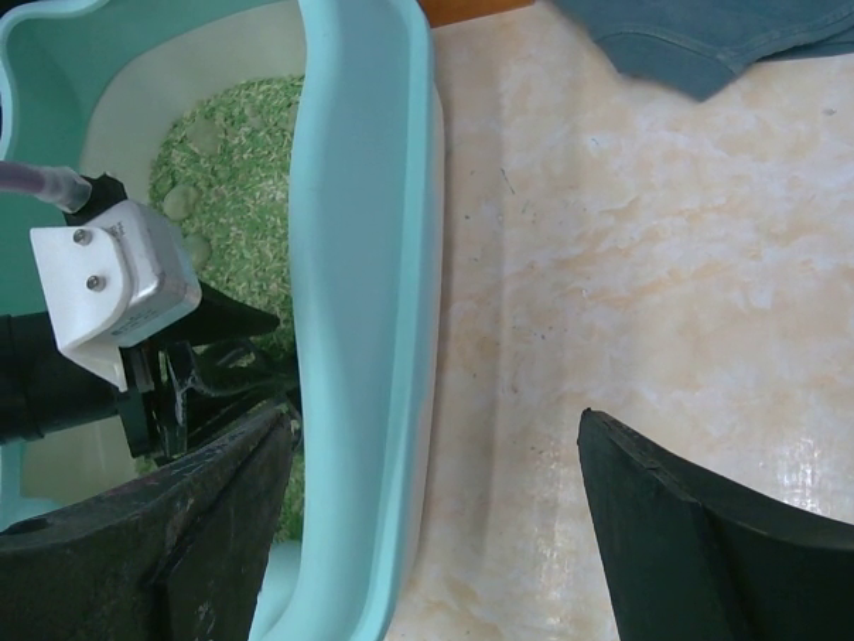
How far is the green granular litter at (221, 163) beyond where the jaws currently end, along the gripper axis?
About 36.3 cm.

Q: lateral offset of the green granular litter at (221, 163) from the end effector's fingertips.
Left 20.3 cm.

